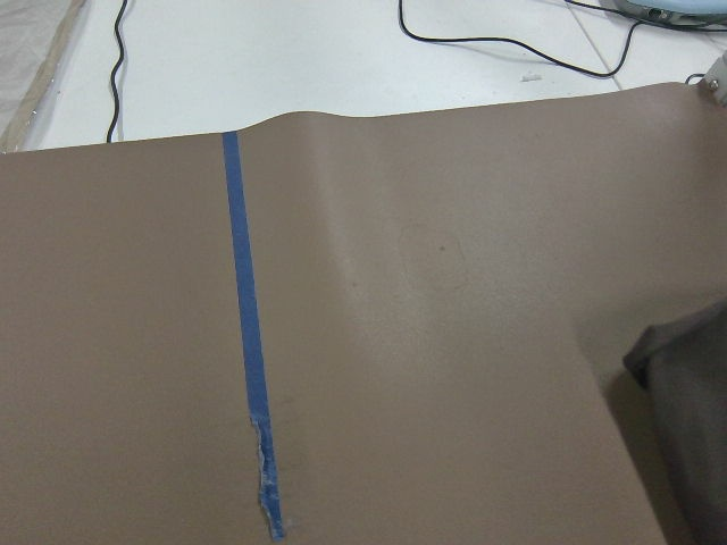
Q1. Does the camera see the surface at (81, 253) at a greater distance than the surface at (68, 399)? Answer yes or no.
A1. yes

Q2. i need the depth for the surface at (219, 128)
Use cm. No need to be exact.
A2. The surface at (219, 128) sits about 51 cm away.

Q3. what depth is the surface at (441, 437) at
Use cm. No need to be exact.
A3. Around 27 cm.

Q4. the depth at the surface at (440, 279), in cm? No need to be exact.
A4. It's roughly 32 cm from the lens.

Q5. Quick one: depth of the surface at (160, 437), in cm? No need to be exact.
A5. Maybe 26 cm.

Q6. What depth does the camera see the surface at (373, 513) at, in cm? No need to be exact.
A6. Estimated at 25 cm.

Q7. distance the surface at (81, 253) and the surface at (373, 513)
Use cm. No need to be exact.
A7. About 22 cm.

